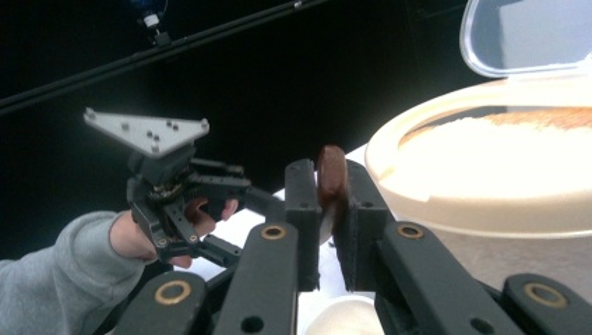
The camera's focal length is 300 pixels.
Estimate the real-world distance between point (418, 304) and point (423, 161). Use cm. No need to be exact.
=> I'd say 19cm.
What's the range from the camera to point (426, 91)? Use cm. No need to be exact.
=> Approximately 144cm.
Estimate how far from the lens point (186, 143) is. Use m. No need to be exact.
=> About 0.27m from the camera.
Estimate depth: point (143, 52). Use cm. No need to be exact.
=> Roughly 100cm.
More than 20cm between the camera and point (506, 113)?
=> yep
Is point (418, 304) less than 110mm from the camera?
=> yep
